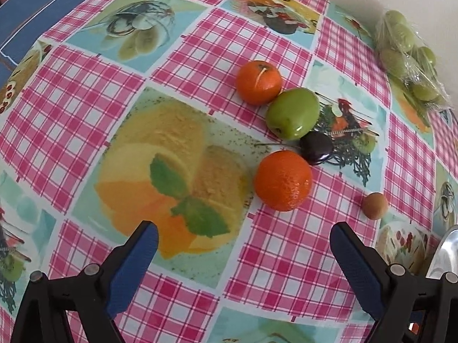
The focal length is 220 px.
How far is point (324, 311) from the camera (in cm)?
14.6
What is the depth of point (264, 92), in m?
0.159
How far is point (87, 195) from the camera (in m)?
0.127
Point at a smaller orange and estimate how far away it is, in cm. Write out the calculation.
Position in the image: (259, 82)
Opposite edges: (241, 66), (274, 99)
Size in pixels = sqrt((274 - 241)**2 + (99 - 66)**2) = 47 px
Real size ~ 3.6 cm
Depth = focal length * real size / size in pixels = 220 * 3.6 / 47 = 16.9 cm
